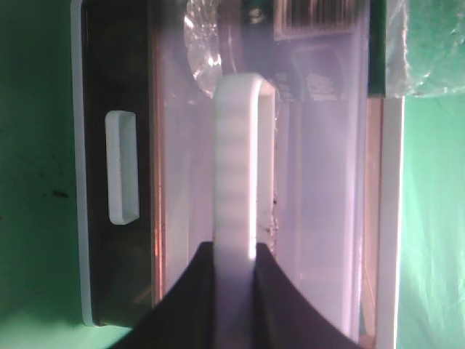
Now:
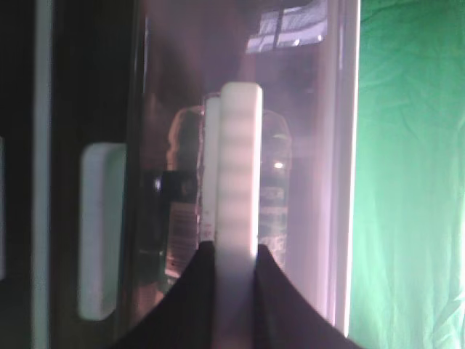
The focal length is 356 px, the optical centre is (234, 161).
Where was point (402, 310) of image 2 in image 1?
[438, 263]
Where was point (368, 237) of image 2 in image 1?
[408, 200]
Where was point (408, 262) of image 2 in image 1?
[443, 221]
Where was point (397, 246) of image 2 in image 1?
[433, 208]
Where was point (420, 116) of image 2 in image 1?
[451, 96]
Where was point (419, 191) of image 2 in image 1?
[451, 159]
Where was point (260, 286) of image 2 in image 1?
on the gripper
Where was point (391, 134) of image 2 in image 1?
[426, 112]
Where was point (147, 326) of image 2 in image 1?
on the gripper
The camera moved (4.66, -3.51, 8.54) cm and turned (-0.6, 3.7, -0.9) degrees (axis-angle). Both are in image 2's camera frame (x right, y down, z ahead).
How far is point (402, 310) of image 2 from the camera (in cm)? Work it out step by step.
Same point in image 1: (438, 263)
Lens distortion: small
Corrected for the turn = (438, 263) rotated by (0.6, -3.7, 0.9) degrees = (406, 259)
Shift in y = 259 − 310 = -51 px
Pixels from centre = 259 − 161 = 98 px
Depth = (focal length × move down − pixels from centre × move ahead) ÷ shift = (356 × (-3.51) − 98 × 8.54) ÷ (-51) = (-1249.56 − 836.92) ÷ (-51) = -2086.48 ÷ (-51) = 40.9 cm
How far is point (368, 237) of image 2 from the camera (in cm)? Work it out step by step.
Same point in image 1: (408, 200)
Lens distortion: small
Corrected for the turn = (408, 200) rotated by (0.6, -3.7, 0.9) degrees = (380, 198)
Shift in y = 198 − 237 = -39 px
Pixels from centre = 198 − 161 = 37 px
Depth = (focal length × move down − pixels from centre × move ahead) ÷ shift = (356 × (-3.51) − 37 × 8.54) ÷ (-39) = (-1249.56 − 315.98) ÷ (-39) = -1565.54 ÷ (-39) = 40.1 cm
